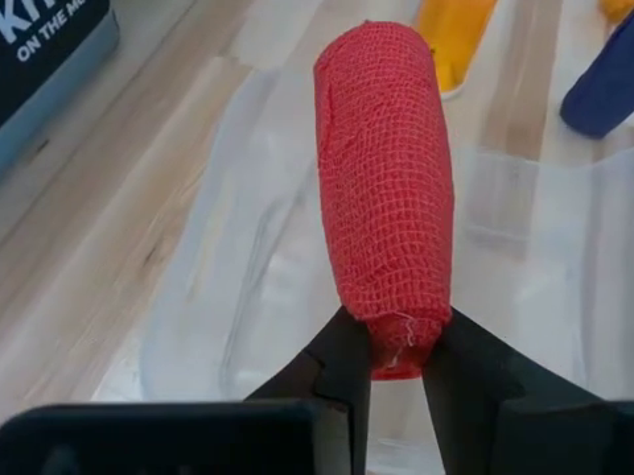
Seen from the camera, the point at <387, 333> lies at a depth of 87mm.
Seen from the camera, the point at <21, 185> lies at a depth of 239mm.
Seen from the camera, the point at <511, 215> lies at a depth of 246mm.
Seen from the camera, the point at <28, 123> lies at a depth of 241mm.
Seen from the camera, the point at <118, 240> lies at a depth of 228mm.
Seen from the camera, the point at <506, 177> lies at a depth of 259mm.
